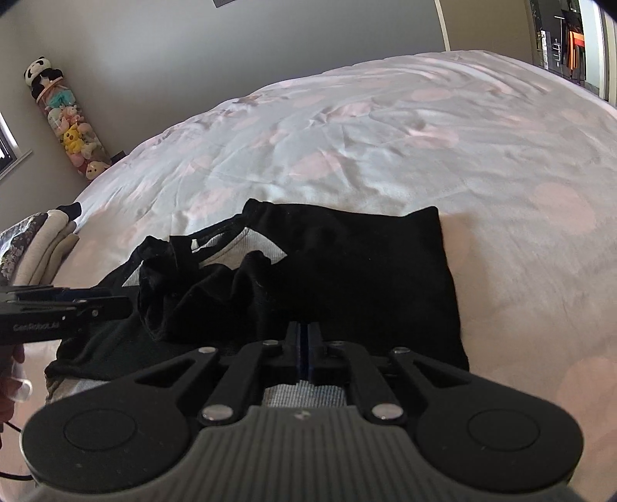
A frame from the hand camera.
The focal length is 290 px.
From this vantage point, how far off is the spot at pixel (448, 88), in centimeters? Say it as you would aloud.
Forty-two centimetres.
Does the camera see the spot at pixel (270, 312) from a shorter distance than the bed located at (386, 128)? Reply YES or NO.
YES.
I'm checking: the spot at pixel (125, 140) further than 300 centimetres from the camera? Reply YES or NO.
NO.
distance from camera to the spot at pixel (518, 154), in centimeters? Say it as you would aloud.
Twenty-four centimetres.
